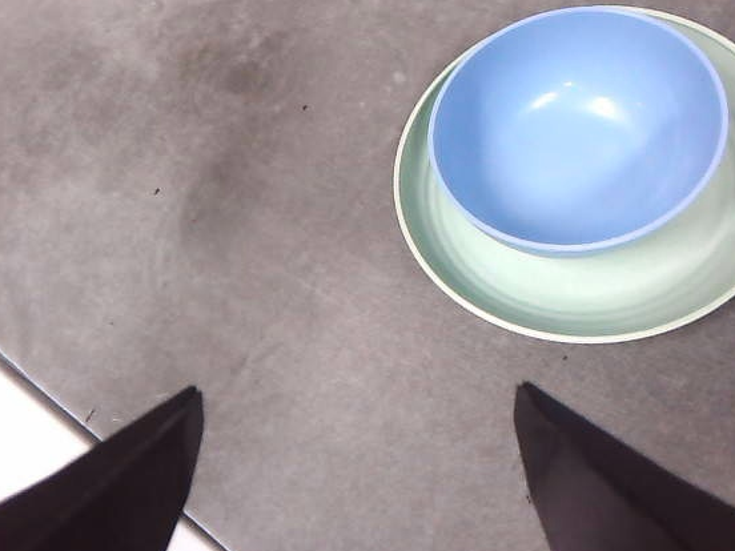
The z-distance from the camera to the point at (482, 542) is 11.6 inches.
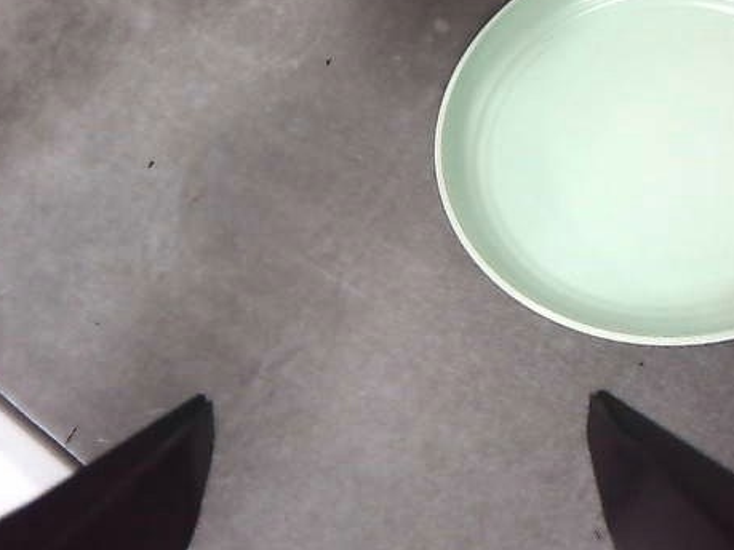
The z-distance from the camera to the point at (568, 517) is 11.7 inches.
